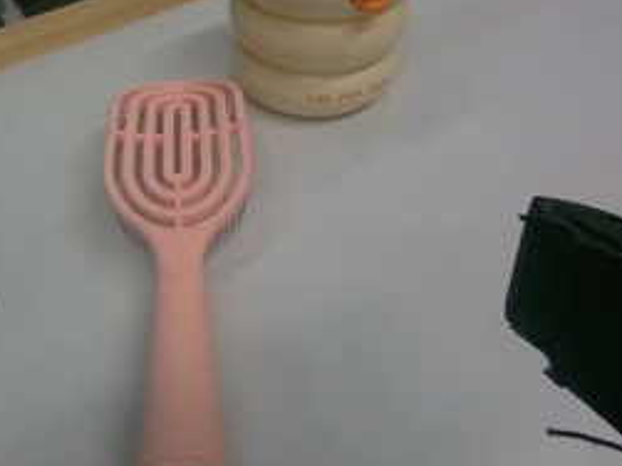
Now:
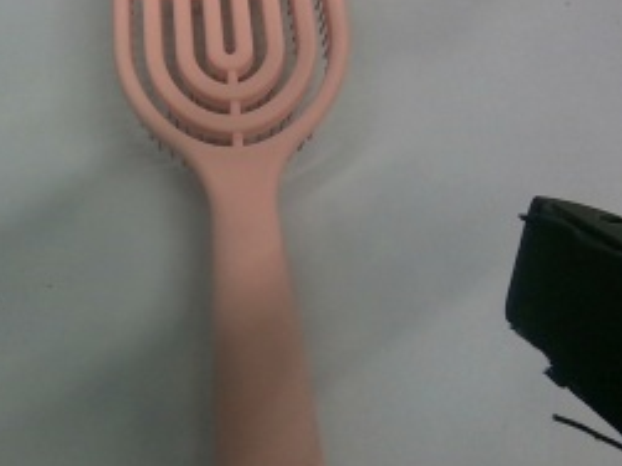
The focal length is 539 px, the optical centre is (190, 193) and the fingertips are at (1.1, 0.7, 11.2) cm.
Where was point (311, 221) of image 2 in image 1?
[232, 291]
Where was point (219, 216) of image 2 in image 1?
[161, 271]
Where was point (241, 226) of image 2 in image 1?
[175, 275]
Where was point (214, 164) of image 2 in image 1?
[161, 238]
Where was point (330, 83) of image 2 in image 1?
[239, 188]
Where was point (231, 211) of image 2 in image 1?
[170, 266]
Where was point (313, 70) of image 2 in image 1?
[229, 183]
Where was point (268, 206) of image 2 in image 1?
[195, 264]
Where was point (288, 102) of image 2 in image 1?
[213, 201]
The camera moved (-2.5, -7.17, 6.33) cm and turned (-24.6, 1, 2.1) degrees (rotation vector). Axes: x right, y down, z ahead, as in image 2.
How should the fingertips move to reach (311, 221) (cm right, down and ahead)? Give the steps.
Match in image 1: (232, 291)
Lens distortion: small
With the camera's turn undone = (232, 291) rotated by (24.6, -1, -2.1) degrees = (222, 54)
Parallax in y = 54 - 221 = -167 px
Pixels from centre = 54 - 193 = -139 px
Depth = (focal length × move down - pixels from centre × move ahead) / parallax = (539 × (-7.17) - (-139) × 6.33) / (-167) = (-3864.63 - (-879.87)) / (-167) = -2984.76 / (-167) = 17.9 cm
Right of the camera = (x - centre x) × depth / focal length = (311 - 190) × 17.9 / 539 = 4.0 cm
Down from the camera = (y - centre y) × depth / focal length = (221 - 193) × 17.9 / 539 = 0.9 cm
From the fingertips = (right, down, depth) - fingertips = (4.0, 0.9, 17.9) - (1.1, 0.7, 11.2) = (2.9, 0.2, 6.7) cm
Is that point where the fingertips would close? no
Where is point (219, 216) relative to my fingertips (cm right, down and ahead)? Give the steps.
Match in image 1: (161, 271)
Lens distortion: small
With the camera's turn undone = (161, 271) rotated by (24.6, -1, -2.1) degrees = (149, 36)
Parallax in y = 36 - 216 = -180 px
Pixels from centre = 36 - 193 = -157 px
Depth = (focal length × move down - pixels from centre × move ahead) / parallax = (539 × (-7.17) - (-157) × 6.33) / (-180) = (-3864.63 - (-993.81)) / (-180) = -2870.82 / (-180) = 15.9 cm
Right of the camera = (x - centre x) × depth / focal length = (219 - 190) × 15.9 / 539 = 0.9 cm
Down from the camera = (y - centre y) × depth / focal length = (216 - 193) × 15.9 / 539 = 0.7 cm
From the fingertips = (right, down, depth) - fingertips = (0.9, 0.7, 15.9) - (1.1, 0.7, 11.2) = (-0.2, 0.0, 4.7) cm
Is that point where the fingertips would close? no
